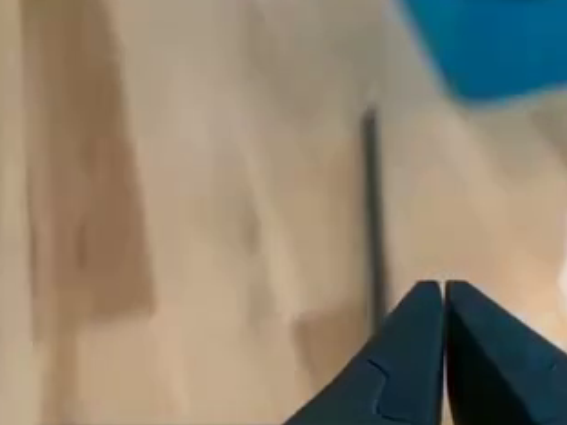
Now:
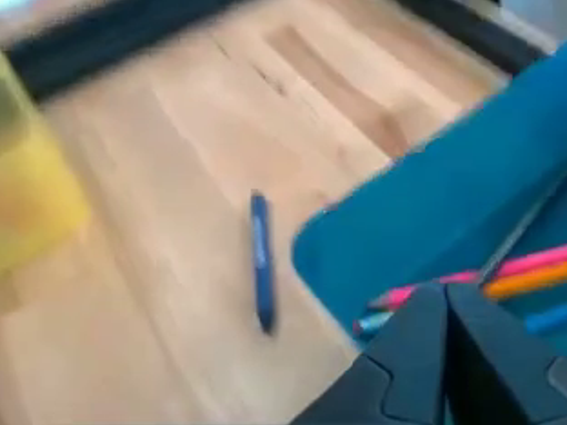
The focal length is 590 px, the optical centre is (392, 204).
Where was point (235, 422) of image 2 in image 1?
[271, 13]
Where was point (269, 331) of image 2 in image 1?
out of view
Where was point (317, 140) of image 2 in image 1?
out of view
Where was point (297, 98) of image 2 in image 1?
out of view
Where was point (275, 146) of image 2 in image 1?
out of view
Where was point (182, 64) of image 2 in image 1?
out of view
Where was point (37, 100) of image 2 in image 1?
out of view
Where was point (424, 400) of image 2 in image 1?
on the gripper
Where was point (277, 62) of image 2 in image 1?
out of view
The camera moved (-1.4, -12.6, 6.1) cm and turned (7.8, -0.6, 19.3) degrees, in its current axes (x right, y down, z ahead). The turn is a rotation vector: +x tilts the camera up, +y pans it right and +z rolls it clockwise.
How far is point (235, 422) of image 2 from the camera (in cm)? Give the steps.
Match in image 1: (271, 13)
Lens distortion: small
Corrected for the turn = (271, 13) rotated by (-7.8, 0.6, -19.3) degrees = (239, 145)
Shift in y = 145 - 422 = -277 px
Pixels from centre = 145 - 204 = -59 px
Depth = (focal length × move down - pixels from centre × move ahead) / shift = (590 × (-12.6) - (-59) × 6.1) / (-277) = (-7434 - (-359.9)) / (-277) = -7074.1 / (-277) = 25.5 cm
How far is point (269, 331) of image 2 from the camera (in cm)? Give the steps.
Match in image 1: out of view, so can't triangulate
Depth by eye ≈ 27.8 cm
